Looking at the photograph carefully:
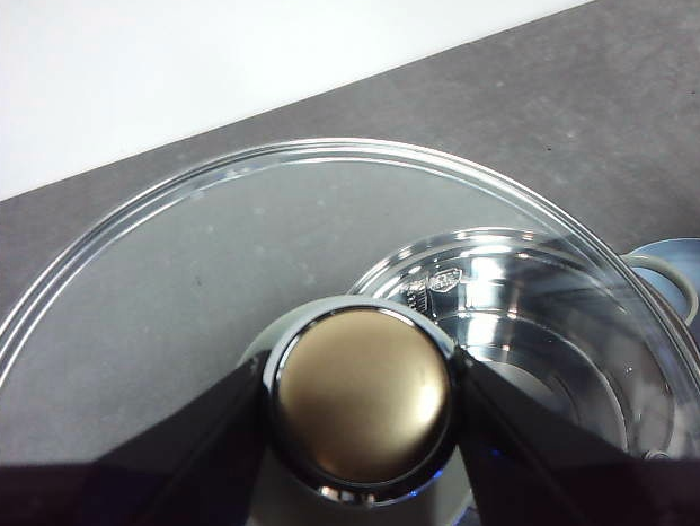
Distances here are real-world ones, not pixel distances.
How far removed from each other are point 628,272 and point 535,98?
62.5cm

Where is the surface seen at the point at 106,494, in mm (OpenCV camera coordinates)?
(-28, 26, 59)

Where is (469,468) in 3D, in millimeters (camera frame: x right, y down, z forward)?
(26, 44, 110)

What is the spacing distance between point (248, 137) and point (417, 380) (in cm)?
71.5

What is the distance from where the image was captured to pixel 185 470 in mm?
79

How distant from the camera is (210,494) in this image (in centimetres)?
8.8

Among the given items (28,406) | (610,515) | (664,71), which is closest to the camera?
(610,515)

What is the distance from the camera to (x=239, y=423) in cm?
9.9

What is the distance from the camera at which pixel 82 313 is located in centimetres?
58.3

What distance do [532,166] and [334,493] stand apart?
2.019 feet

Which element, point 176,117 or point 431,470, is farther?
point 176,117

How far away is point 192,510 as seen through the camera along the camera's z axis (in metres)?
0.081

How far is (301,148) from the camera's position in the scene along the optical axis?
7.73 inches

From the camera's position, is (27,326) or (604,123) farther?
(604,123)

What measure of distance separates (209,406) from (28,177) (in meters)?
0.780

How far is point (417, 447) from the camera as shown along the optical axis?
102 mm

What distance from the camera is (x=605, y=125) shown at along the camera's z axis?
0.672 m
